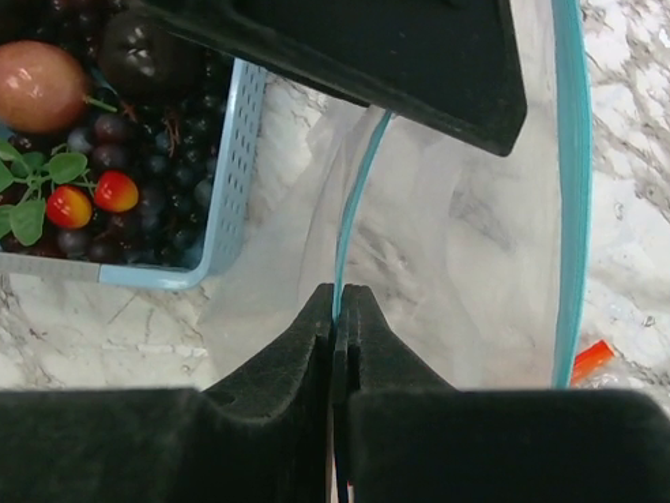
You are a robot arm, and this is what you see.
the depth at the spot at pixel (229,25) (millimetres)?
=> approximately 71 millimetres
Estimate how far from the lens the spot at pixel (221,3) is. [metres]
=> approximately 0.069 metres
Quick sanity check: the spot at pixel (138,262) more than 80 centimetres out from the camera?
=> no
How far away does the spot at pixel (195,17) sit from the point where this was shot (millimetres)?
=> approximately 69 millimetres
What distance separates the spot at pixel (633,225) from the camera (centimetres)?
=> approximately 36.7 centimetres
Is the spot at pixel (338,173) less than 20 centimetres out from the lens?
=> no
